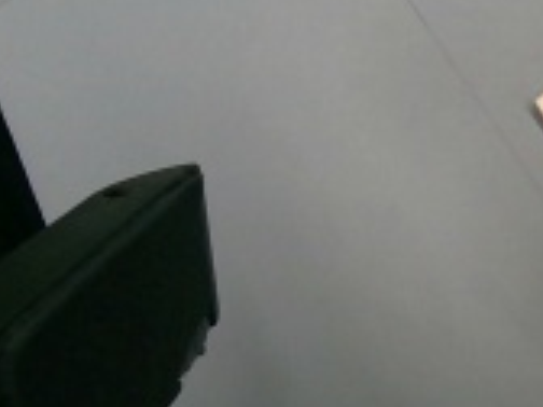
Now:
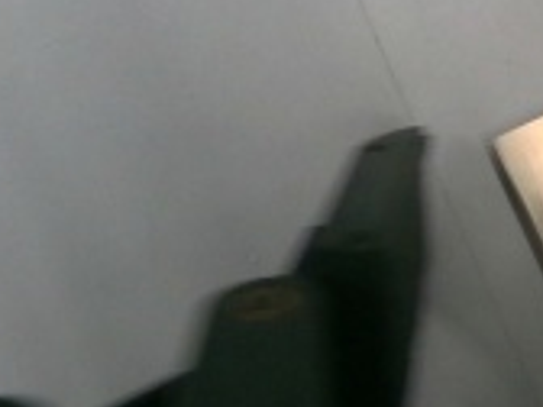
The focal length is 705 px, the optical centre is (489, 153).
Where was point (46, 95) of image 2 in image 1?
[249, 123]
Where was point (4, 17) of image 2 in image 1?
[218, 81]
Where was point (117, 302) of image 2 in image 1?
[306, 241]
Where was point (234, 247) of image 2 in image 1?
[377, 195]
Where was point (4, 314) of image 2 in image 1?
[235, 260]
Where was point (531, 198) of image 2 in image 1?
out of view
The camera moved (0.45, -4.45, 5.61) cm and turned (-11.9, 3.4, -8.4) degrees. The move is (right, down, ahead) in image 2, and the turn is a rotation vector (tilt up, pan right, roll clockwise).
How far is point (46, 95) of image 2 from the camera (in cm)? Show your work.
Same point in image 1: (249, 123)
Lens distortion: small
Corrected for the turn = (249, 123) rotated by (11.9, -3.4, 8.4) degrees = (210, -70)
Parallax in y = -70 - 95 = -165 px
Pixels from centre = -70 - 153 = -223 px
Depth = (focal length * move down - pixels from centre * move ahead) / parallax = (705 * (-4.45) - (-223) * 5.61) / (-165) = (-3137.25 - (-1251.03)) / (-165) = -1886.22 / (-165) = 11.4 cm
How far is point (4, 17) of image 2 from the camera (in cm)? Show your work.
Same point in image 1: (218, 81)
Lens distortion: too large to triangulate
Estimated depth ≈ 11.5 cm
